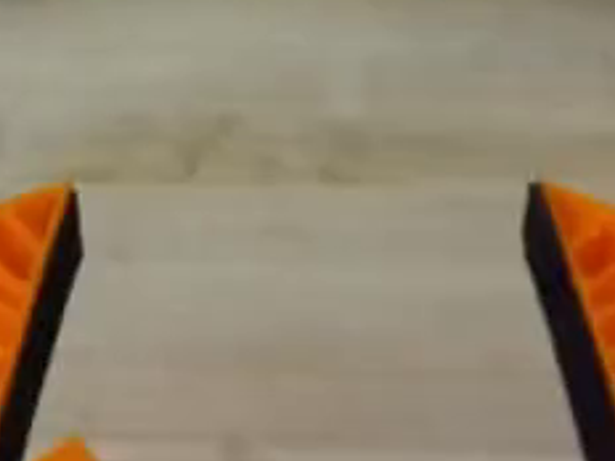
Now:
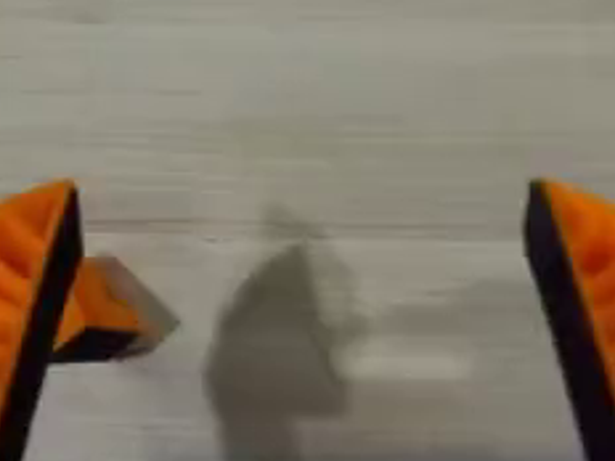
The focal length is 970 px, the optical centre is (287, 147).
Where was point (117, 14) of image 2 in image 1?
[141, 256]
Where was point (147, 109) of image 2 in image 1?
[161, 336]
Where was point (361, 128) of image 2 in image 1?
[357, 354]
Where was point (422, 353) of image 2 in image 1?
out of view
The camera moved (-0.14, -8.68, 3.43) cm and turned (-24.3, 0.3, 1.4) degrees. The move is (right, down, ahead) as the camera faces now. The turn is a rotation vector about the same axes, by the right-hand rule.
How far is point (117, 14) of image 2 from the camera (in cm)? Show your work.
Match in image 1: (141, 256)
Lens distortion: small
Corrected for the turn = (141, 256) rotated by (24.3, -0.3, -1.4) degrees = (127, -162)
Shift in y = -162 - 14 = -176 px
Pixels from centre = -162 - 147 = -309 px
Depth = (focal length × move down - pixels from centre × move ahead) / shift = (970 × (-8.68) - (-309) × 3.43) / (-176) = (-8419.6 - (-1059.87)) / (-176) = -7359.73 / (-176) = 41.8 cm
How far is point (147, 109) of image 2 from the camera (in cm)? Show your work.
Match in image 1: (161, 336)
Lens distortion: small
Corrected for the turn = (161, 336) rotated by (24.3, -0.3, -1.4) degrees = (154, -79)
Shift in y = -79 - 109 = -188 px
Pixels from centre = -79 - 147 = -226 px
Depth = (focal length × move down - pixels from centre × move ahead) / shift = (970 × (-8.68) - (-226) × 3.43) / (-188) = (-8419.6 - (-775.18)) / (-188) = -7644.42 / (-188) = 40.7 cm
